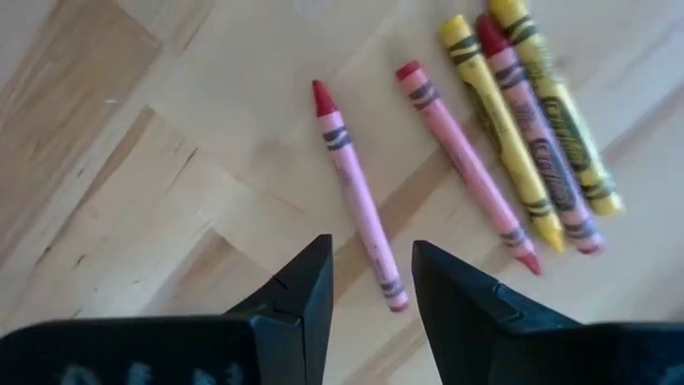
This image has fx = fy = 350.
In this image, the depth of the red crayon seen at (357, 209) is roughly 13.0 centimetres.
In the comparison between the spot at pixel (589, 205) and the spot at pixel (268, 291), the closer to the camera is the spot at pixel (268, 291).
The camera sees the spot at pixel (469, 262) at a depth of 13.5 centimetres.
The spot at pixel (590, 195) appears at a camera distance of 12.0 centimetres.
